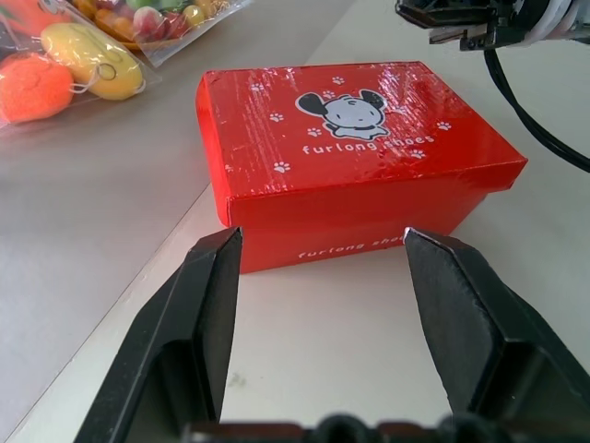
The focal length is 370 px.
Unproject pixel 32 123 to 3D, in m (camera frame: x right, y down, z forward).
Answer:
(-0.235, -0.090, 0.321)

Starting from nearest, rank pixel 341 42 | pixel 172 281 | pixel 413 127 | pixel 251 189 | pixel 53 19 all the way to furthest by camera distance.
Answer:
pixel 172 281 < pixel 251 189 < pixel 413 127 < pixel 53 19 < pixel 341 42

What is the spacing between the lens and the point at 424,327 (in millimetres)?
90

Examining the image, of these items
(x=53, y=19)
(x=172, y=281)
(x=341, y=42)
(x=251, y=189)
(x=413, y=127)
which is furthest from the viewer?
(x=341, y=42)

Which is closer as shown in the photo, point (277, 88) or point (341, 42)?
point (277, 88)

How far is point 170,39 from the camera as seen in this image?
0.366 m

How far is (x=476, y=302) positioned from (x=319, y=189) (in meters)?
0.145

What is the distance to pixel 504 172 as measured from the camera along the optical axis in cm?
24.0

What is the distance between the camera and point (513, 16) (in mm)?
231

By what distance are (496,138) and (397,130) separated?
2.73 inches

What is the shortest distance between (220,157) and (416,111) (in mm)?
146

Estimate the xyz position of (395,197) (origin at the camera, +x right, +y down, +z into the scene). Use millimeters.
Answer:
(63, -17, 231)

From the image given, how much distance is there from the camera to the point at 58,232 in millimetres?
271

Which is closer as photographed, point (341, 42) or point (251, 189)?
point (251, 189)

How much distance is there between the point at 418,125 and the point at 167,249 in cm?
20.3

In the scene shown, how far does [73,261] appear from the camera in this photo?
0.261 meters

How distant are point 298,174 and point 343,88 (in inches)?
4.12

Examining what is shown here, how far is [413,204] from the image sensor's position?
0.800 ft

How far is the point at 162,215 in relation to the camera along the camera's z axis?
0.289m

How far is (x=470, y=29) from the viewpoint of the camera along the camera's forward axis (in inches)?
9.86

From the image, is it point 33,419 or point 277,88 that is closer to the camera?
point 33,419

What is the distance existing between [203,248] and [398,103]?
0.756 feet

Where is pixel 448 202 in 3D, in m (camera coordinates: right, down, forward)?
(0.106, -0.015, 0.254)
